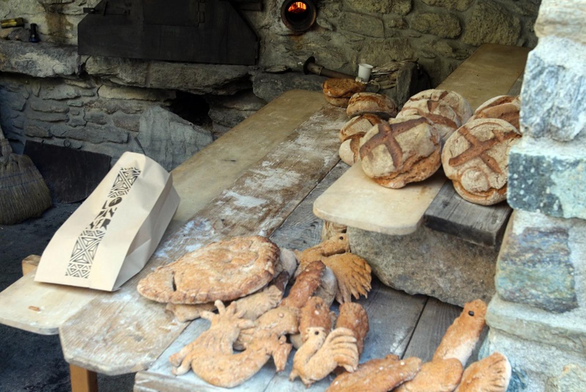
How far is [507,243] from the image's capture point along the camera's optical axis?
4.19 ft

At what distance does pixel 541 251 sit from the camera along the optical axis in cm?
125

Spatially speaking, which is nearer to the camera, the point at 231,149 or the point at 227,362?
the point at 227,362

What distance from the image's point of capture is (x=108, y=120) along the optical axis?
4855 millimetres

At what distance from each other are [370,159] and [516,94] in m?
1.32

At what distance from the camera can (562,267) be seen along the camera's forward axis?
124cm

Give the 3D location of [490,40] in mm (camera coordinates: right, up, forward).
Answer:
(1169, 918, 3650)

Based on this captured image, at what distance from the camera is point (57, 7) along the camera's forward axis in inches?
179

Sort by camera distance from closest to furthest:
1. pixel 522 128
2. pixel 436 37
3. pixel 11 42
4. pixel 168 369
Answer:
pixel 522 128 < pixel 168 369 < pixel 436 37 < pixel 11 42

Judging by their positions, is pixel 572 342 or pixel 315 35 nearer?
pixel 572 342

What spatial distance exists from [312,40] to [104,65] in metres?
1.54

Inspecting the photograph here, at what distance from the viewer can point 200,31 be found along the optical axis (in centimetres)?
408

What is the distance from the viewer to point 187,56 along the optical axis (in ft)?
13.8

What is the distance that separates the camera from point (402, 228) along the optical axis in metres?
1.48

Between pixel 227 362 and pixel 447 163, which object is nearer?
pixel 227 362

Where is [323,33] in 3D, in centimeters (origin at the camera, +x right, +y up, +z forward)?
(20, 106, 401)

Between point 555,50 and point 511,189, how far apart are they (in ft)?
0.89

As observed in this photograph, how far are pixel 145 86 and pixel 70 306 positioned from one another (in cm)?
302

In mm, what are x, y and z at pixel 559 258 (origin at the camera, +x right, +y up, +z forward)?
(531, -125, 1232)

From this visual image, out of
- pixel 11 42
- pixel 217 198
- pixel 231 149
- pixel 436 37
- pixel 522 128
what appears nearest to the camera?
pixel 522 128

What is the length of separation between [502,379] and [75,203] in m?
4.00

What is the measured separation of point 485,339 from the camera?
140 centimetres

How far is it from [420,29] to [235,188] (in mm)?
1966
